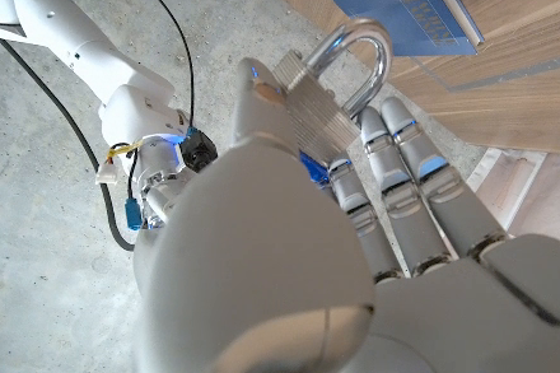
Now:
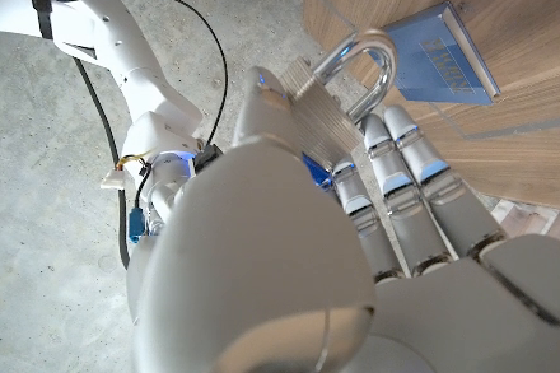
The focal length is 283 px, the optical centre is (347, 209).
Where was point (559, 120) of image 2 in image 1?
[545, 64]
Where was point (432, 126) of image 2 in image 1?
[413, 81]
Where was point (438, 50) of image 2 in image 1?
[416, 0]
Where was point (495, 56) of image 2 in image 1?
[477, 1]
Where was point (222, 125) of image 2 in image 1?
[196, 106]
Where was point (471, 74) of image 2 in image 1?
[453, 23]
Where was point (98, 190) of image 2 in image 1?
[76, 192]
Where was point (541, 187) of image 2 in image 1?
[528, 132]
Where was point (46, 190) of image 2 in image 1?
[19, 200]
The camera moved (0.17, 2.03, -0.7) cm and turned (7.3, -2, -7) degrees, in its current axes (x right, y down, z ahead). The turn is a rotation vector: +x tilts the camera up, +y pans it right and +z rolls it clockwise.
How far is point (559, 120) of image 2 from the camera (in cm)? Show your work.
In image 1: (545, 64)
Lens distortion: small, but non-square pixels can throw off triangulation
Estimated depth ≈ 42.4 cm
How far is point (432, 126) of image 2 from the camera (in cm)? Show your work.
In image 1: (413, 81)
Lens distortion: small, but non-square pixels can throw off triangulation
Estimated depth ≈ 74.8 cm
